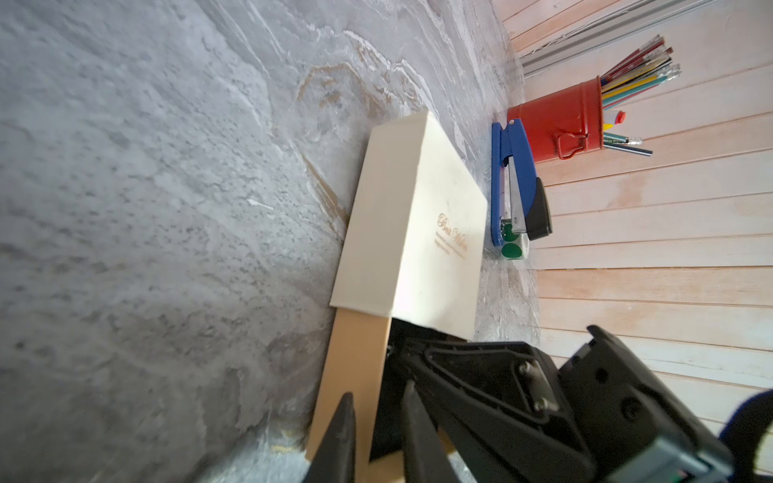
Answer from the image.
Ignoring sideways offset, the blue stapler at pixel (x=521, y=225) is ahead of the fingertips along the gripper's pointing direction by 23.6 cm.
I need to move sideways to line up with the blue stapler, and the move is 17.0 cm right.
